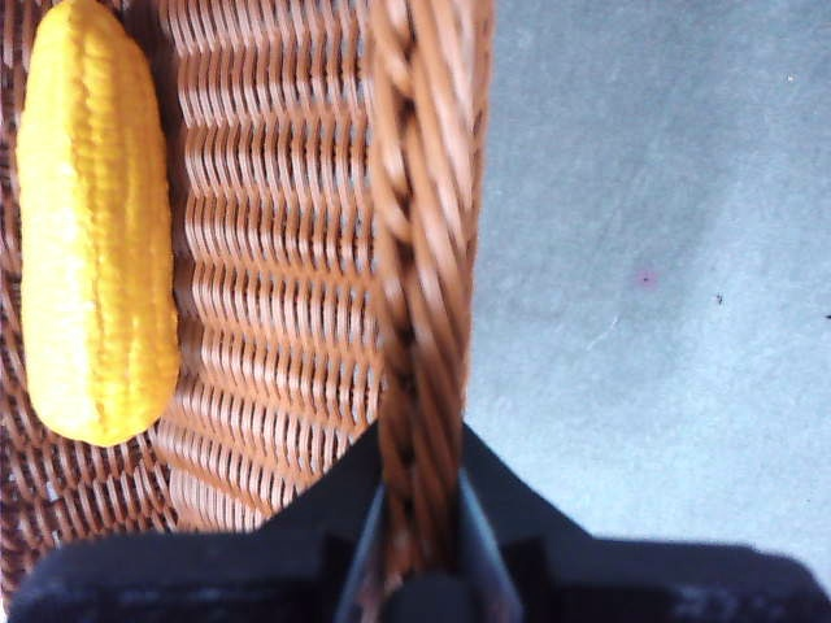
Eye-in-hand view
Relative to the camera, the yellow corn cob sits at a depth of 7.2 inches.
